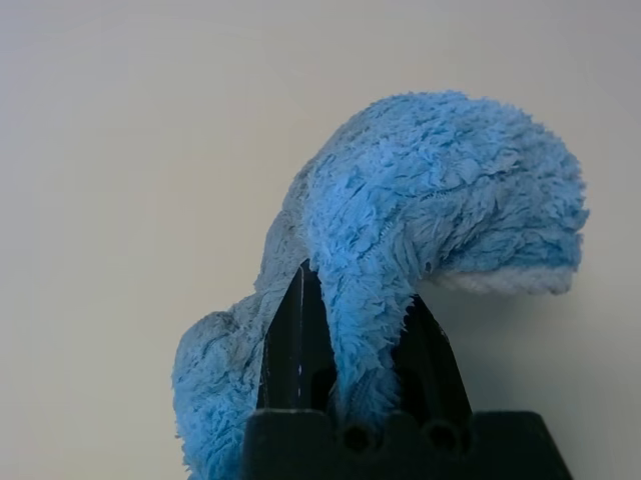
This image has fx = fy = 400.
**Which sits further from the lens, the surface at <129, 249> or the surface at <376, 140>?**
The surface at <129, 249> sits farther back.

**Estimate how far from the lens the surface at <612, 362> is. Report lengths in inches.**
That's 7 inches.

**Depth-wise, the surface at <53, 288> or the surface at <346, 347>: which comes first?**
The surface at <346, 347> is nearer the lens.

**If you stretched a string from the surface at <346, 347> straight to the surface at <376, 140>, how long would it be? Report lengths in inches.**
Roughly 2 inches.

